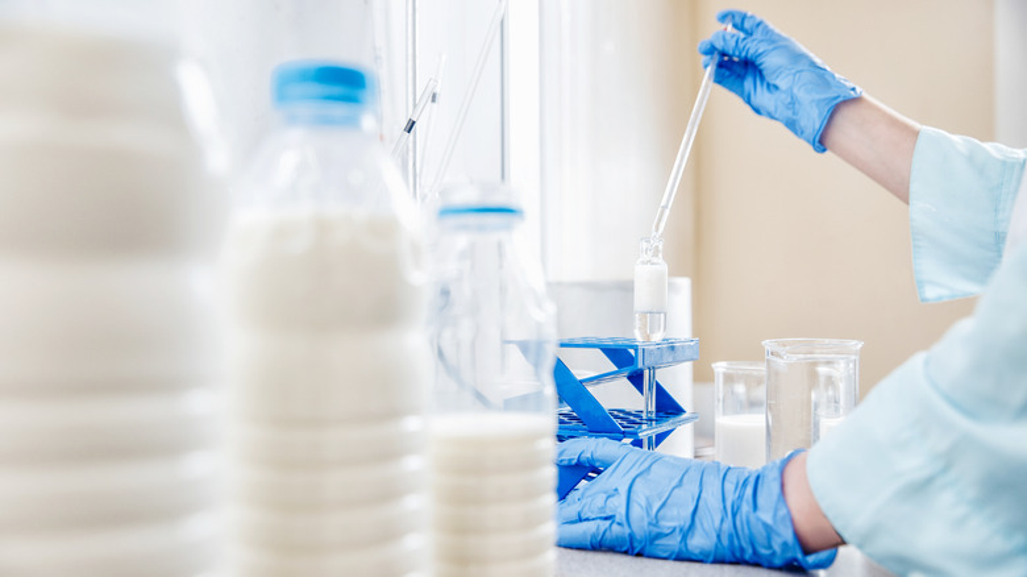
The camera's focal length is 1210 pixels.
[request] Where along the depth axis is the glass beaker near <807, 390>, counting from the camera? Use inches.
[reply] 32.1
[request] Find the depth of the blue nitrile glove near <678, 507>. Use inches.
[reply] 26.1
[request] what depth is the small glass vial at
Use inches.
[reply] 35.2
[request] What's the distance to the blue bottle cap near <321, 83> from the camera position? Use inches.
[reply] 18.0
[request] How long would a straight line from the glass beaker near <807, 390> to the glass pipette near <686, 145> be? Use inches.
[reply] 7.9
